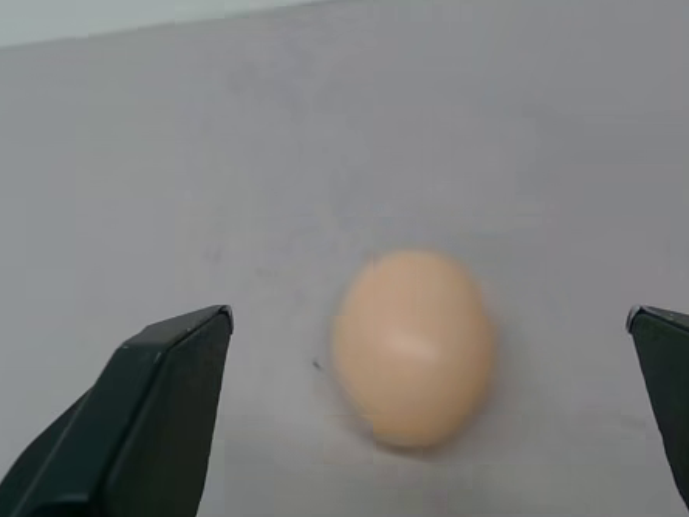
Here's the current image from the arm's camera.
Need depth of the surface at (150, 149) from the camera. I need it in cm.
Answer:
21.9
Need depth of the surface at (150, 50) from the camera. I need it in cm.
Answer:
25.3
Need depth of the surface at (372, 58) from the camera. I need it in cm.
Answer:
25.0
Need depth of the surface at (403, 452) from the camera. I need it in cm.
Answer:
14.9
